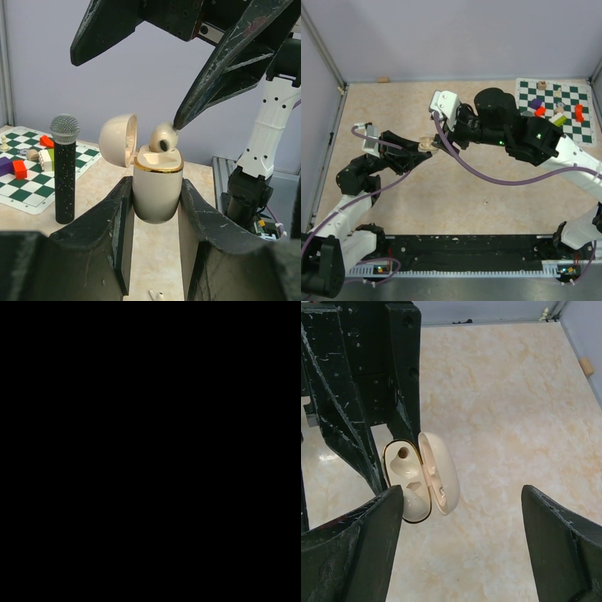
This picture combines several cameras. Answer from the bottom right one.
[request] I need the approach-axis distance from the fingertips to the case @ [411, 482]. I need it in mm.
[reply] Around 14 millimeters to go.
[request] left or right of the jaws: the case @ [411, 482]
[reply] For the case @ [411, 482], it's left.
